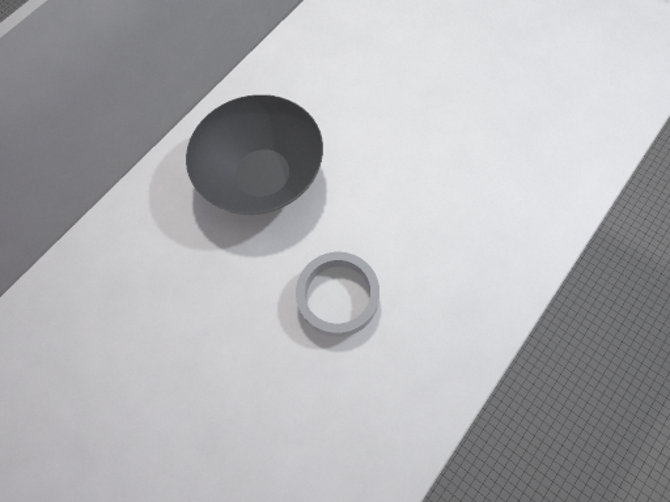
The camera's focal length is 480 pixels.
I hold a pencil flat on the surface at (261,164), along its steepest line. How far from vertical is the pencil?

90°

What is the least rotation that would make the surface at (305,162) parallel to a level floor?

41°

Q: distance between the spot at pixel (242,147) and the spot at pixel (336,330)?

284 millimetres

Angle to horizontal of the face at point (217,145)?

43°

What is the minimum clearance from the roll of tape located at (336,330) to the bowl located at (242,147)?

71 millimetres

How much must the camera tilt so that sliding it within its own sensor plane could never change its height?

21°

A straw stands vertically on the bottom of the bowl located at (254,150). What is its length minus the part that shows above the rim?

52 millimetres

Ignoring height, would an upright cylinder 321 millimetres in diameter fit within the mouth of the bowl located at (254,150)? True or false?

false

